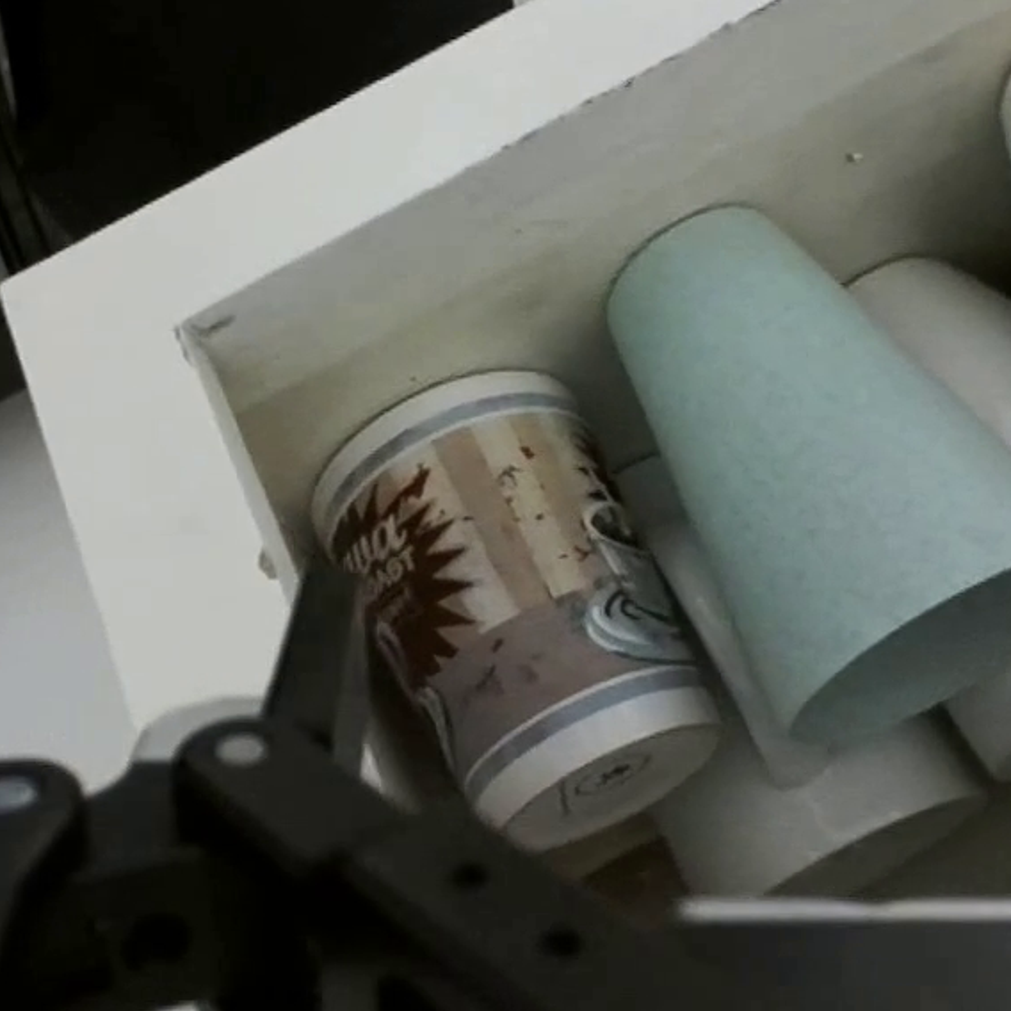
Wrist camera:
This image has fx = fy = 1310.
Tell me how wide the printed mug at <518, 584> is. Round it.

3 inches.

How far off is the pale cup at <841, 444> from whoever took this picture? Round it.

12 inches.

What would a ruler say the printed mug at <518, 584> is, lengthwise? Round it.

5 inches.

